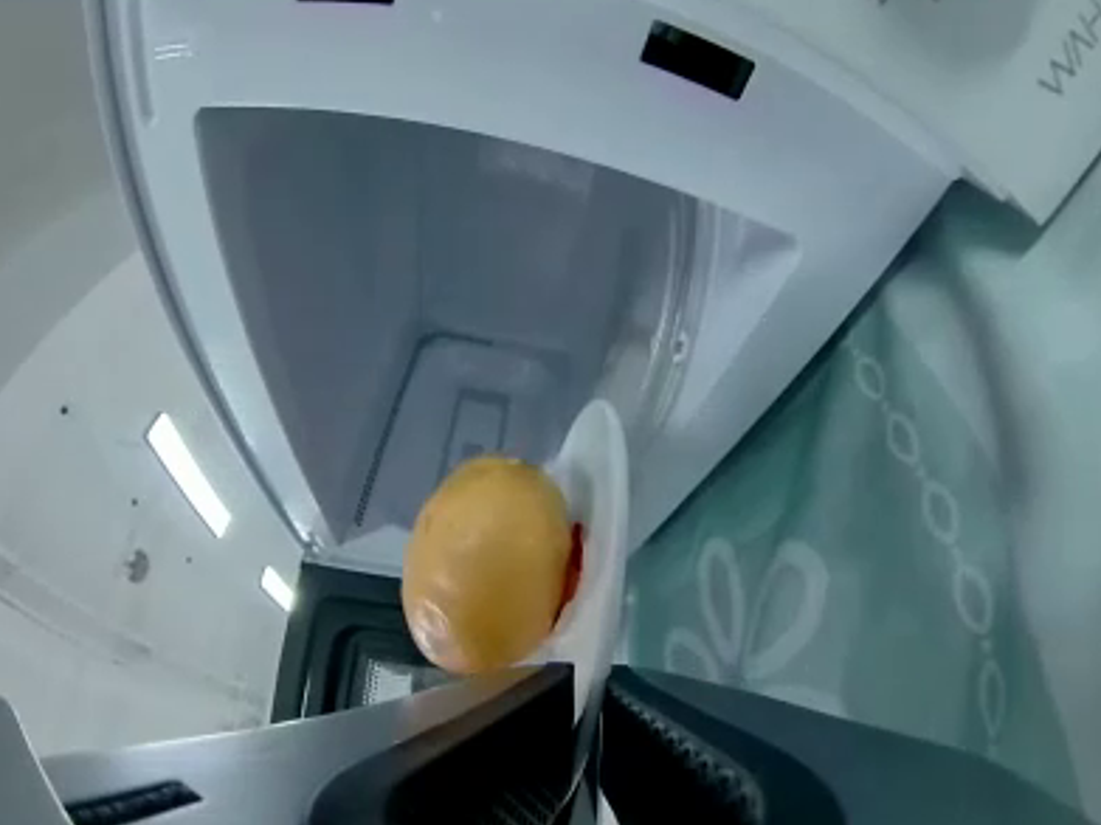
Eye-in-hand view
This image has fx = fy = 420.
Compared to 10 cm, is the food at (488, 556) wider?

No

